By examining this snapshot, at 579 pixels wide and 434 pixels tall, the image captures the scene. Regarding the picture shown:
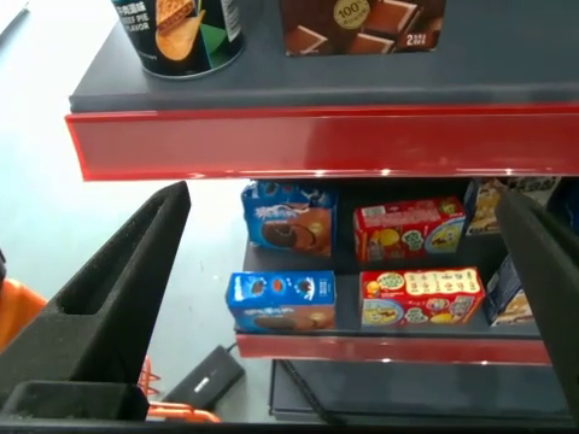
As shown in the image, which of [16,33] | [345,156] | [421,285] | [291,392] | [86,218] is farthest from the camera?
[16,33]

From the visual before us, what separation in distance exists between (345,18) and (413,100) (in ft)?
0.190

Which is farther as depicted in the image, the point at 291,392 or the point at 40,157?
the point at 40,157

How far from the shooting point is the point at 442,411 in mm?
837

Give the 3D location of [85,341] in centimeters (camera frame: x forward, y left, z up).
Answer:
(7.6, 3.8, -2.4)

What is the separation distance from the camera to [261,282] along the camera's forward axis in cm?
50.4

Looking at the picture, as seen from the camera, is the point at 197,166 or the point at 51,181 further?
the point at 51,181

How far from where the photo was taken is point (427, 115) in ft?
0.674

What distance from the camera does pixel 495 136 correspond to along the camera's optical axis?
20.8 centimetres

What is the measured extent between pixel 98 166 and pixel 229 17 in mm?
117

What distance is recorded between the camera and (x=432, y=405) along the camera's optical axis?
0.846 meters

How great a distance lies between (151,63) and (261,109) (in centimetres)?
7.0

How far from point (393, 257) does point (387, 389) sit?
1.474ft

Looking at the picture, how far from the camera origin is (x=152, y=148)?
234 millimetres

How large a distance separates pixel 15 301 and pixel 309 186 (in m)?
0.372

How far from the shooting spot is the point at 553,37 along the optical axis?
0.218 meters

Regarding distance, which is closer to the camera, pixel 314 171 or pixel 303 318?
pixel 314 171

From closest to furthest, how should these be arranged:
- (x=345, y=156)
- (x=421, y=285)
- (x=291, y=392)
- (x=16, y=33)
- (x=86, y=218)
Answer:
(x=345, y=156), (x=421, y=285), (x=291, y=392), (x=86, y=218), (x=16, y=33)

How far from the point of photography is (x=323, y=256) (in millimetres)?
609

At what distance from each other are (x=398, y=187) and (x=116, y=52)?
0.452 meters

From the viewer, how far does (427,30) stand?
0.214m

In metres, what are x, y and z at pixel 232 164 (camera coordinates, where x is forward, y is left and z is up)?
(0.235, 0.033, 0.031)

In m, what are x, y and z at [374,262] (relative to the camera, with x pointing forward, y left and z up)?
(0.590, -0.129, -0.069)
